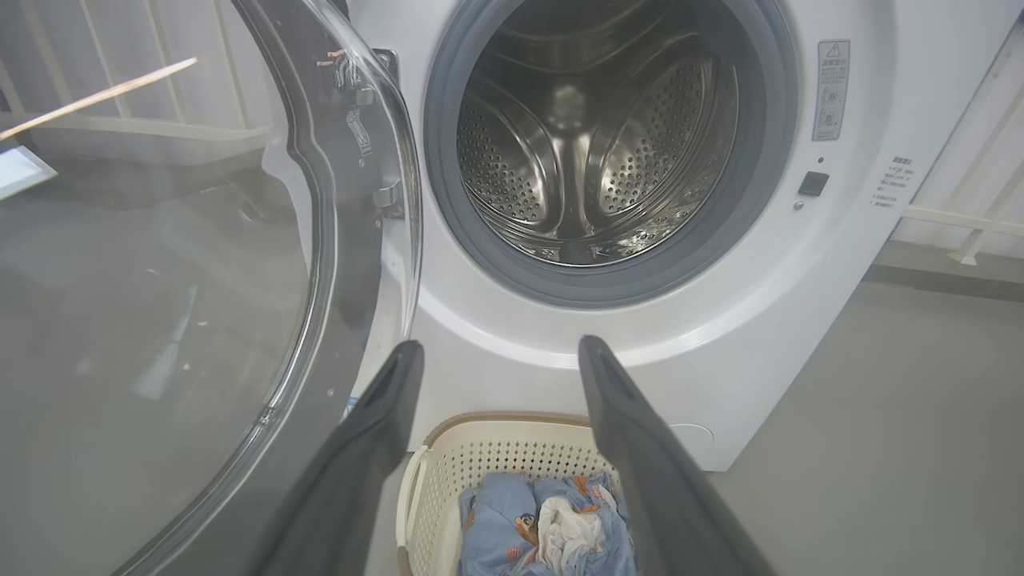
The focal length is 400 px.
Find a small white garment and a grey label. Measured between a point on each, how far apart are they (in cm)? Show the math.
Small white garment: at (570, 533), depth ≈ 42.0 cm
Grey label: at (834, 49), depth ≈ 30.1 cm
Difference across the image ≈ 49.4 cm
Depth difference = 42.0 − 30.1 = 11.9 cm
Distance = √(difference across the image² + depth difference²) = √(49.4² + 11.9²) = 50.8 cm
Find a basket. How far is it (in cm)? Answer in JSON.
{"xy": [538, 445], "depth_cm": 51.4}
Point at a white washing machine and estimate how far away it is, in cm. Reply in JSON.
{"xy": [691, 254], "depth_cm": 40.6}
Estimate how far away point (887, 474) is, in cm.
62.2
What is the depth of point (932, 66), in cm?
29.0
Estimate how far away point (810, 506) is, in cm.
56.7
